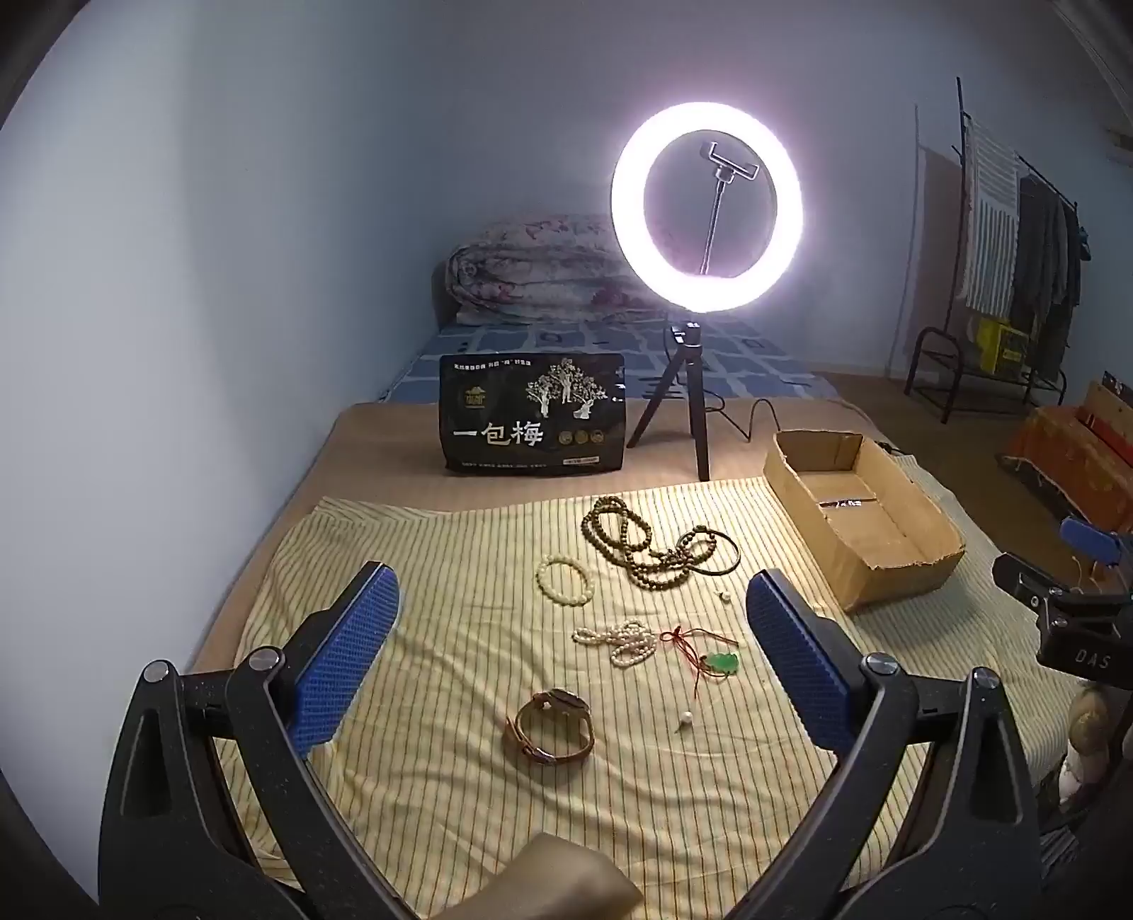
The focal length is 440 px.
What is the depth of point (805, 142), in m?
1.326
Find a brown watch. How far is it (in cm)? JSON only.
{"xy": [560, 700], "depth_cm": 27.5}
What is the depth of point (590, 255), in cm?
116.3
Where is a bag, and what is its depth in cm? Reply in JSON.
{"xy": [540, 413], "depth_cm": 53.5}
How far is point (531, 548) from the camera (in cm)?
43.7
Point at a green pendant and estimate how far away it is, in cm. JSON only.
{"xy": [726, 662], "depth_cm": 31.0}
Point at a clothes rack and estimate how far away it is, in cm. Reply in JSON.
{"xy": [934, 356], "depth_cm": 148.9}
